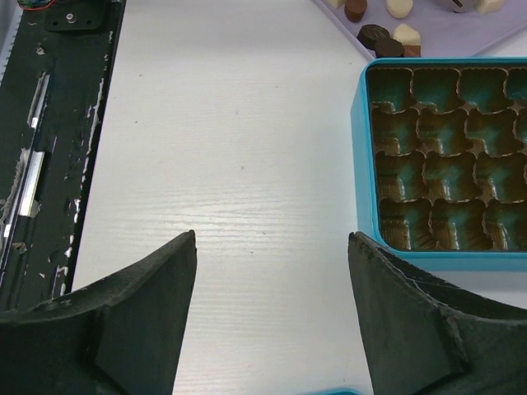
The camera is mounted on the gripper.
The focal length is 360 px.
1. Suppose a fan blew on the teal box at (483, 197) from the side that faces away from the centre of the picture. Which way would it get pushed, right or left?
Left.
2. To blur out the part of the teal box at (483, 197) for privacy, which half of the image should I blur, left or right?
Right.
